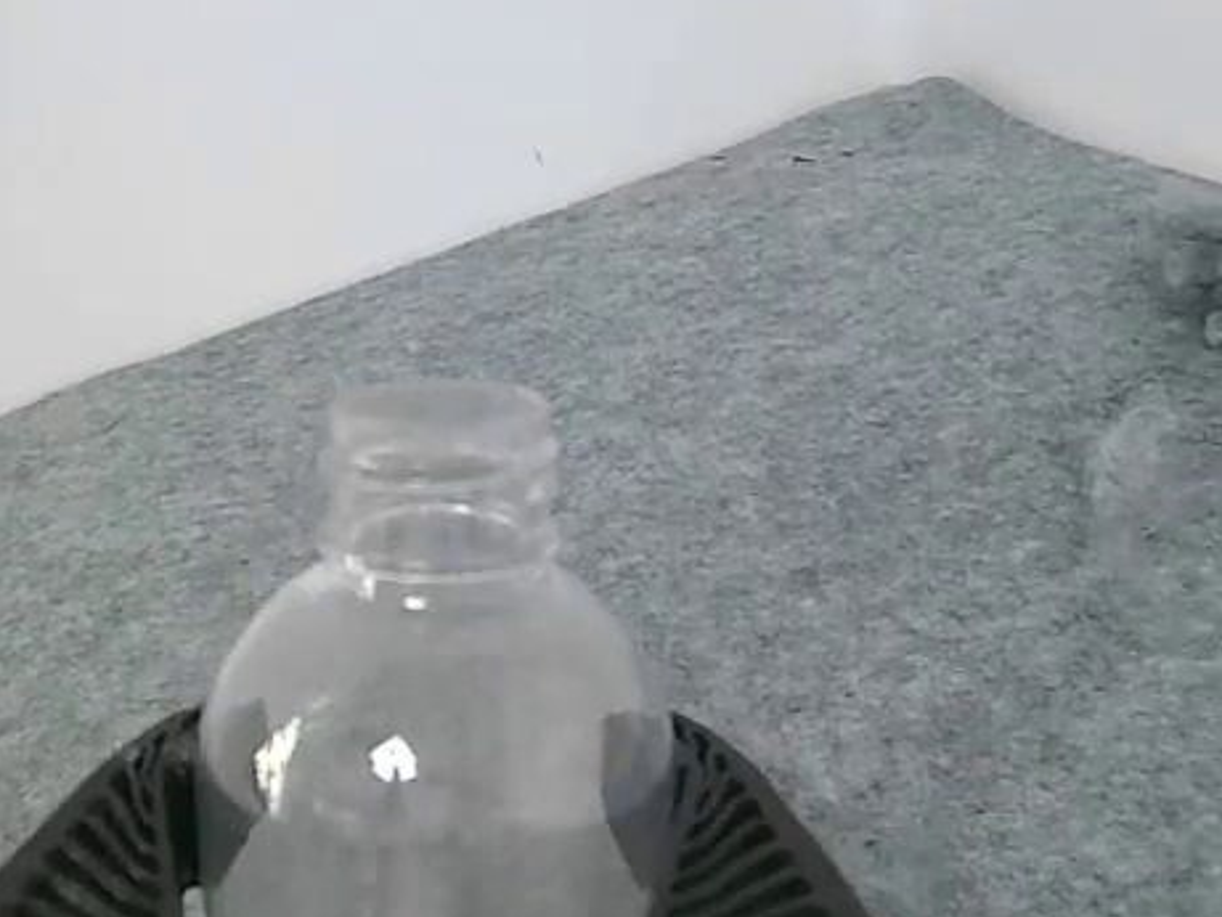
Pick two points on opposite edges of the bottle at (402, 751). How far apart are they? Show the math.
True span ≈ 4.5 cm
Opposite edges: (202, 751), (669, 751)
Span in the image = 669 − 202 = 467 px
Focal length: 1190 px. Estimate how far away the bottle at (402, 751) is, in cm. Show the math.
Distance from the camera = focal length × true span ÷ span in the image = 1190 × 4.5 ÷ 467 = 11.5 cm
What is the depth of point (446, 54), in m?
0.455
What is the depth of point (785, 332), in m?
0.369
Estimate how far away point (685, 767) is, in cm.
11.8
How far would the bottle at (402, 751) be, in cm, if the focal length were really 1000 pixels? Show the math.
Distance from the camera = focal length × true span ÷ span in the image = 1000 × 4.5 ÷ 467 = 9.6 cm
